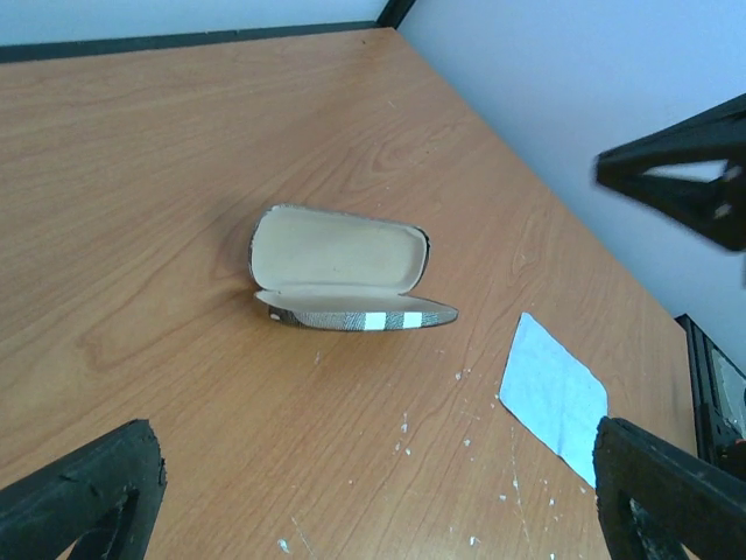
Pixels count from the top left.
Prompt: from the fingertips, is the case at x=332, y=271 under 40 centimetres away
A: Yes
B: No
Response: A

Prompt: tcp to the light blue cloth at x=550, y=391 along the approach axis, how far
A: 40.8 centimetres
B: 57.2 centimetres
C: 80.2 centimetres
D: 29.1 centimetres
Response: D

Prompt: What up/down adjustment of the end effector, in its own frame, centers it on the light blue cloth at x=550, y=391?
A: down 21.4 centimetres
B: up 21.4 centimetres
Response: A

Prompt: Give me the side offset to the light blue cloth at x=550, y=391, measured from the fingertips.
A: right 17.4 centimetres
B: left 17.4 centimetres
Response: A

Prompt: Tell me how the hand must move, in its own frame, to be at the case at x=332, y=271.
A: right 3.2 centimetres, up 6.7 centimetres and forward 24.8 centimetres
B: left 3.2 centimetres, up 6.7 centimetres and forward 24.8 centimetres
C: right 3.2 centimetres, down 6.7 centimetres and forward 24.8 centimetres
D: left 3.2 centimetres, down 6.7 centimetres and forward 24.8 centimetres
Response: D

